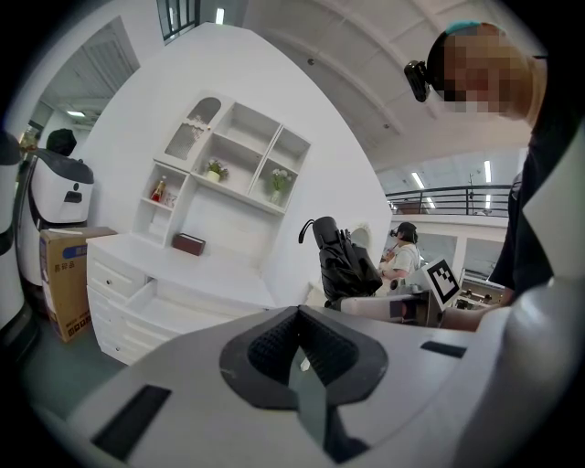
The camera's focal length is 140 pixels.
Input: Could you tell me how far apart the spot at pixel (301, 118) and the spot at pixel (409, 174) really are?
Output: 210.7 inches.
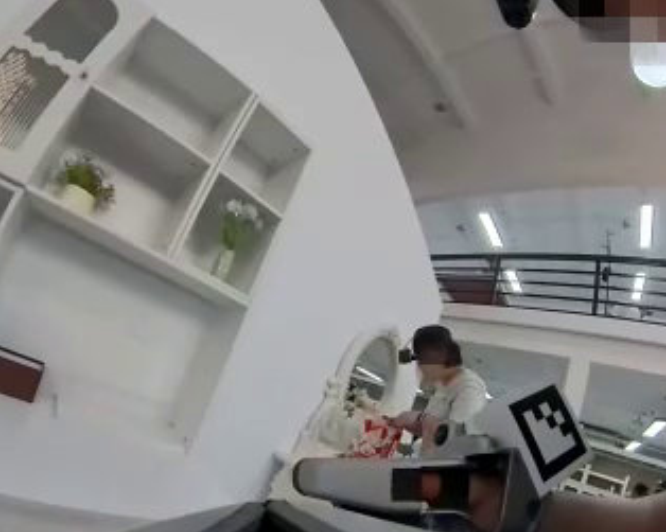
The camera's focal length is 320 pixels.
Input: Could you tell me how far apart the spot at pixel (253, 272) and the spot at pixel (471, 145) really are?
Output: 232.6 inches.
